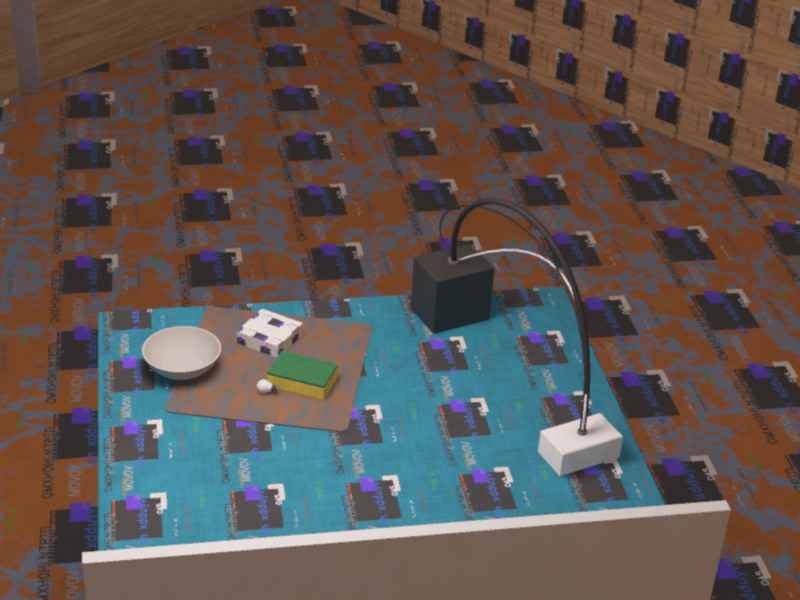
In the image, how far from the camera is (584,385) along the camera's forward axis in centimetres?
237.1

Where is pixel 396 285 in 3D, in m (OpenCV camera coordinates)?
(-0.011, -0.044, 4.502)

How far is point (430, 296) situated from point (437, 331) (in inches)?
2.77

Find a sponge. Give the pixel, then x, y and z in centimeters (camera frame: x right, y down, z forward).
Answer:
(302, 374), at (-16.6, 12.7, 251.2)

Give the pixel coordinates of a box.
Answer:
(269, 333)

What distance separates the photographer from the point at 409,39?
237.03 inches

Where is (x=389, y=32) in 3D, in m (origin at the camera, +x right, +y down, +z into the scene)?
(-0.043, -1.101, 6.069)

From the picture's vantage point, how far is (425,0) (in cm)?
595.2

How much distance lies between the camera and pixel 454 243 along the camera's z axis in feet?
8.60

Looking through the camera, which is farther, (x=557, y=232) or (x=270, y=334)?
(x=557, y=232)

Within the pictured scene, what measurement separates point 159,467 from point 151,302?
2.06 m

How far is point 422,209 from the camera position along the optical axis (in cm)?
489.0

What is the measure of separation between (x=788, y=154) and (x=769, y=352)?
1076mm

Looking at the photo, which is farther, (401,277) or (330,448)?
(401,277)

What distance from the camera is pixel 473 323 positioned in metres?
2.72

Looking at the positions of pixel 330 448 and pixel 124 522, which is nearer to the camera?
pixel 124 522

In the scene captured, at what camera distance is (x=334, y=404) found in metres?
2.50

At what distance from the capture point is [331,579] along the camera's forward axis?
6.684 ft

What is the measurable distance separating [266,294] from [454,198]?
33.63 inches
